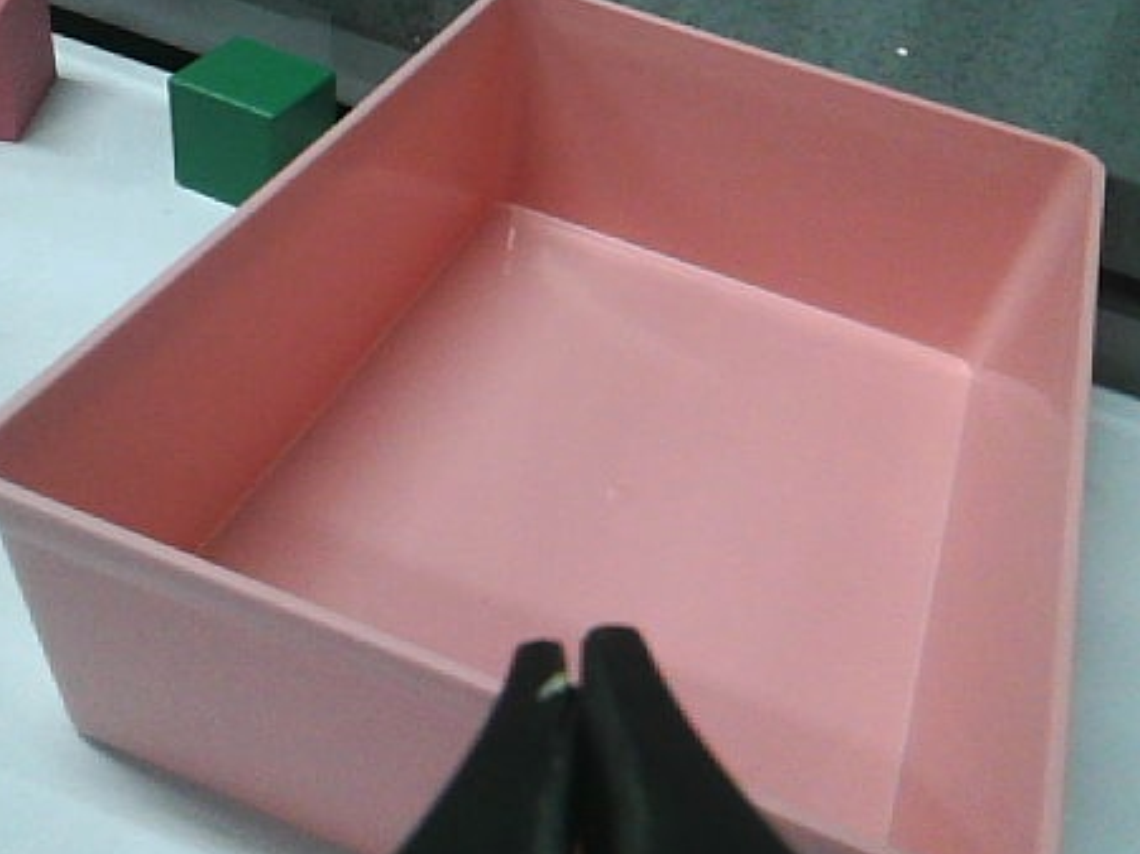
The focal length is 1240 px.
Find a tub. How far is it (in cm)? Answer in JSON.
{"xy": [532, 445], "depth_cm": 43.4}
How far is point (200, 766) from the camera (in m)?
0.312
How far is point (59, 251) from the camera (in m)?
0.480
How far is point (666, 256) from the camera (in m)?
0.535
